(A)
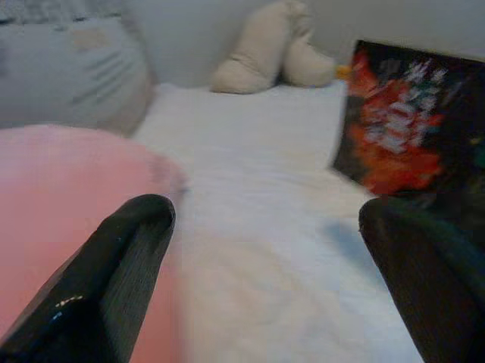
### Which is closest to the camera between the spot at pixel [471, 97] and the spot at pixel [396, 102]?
The spot at pixel [471, 97].

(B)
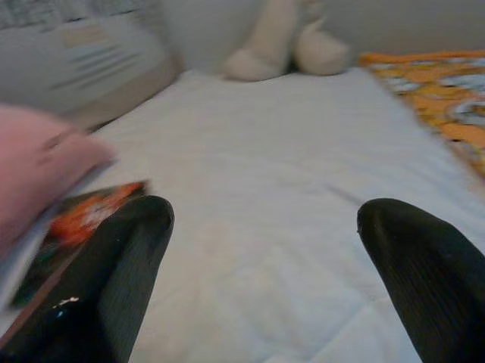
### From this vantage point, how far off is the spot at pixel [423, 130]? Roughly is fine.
25 inches.

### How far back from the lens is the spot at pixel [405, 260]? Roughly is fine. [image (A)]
3 inches.

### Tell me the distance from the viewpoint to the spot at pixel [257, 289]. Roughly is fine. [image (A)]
13 inches.

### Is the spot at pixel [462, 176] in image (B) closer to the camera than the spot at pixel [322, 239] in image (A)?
No.

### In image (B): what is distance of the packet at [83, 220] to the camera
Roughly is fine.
18 inches.

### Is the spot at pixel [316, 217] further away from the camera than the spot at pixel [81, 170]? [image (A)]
Yes.

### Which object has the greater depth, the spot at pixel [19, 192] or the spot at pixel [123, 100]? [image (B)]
The spot at pixel [123, 100].

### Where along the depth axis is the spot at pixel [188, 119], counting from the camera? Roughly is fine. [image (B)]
33 inches.

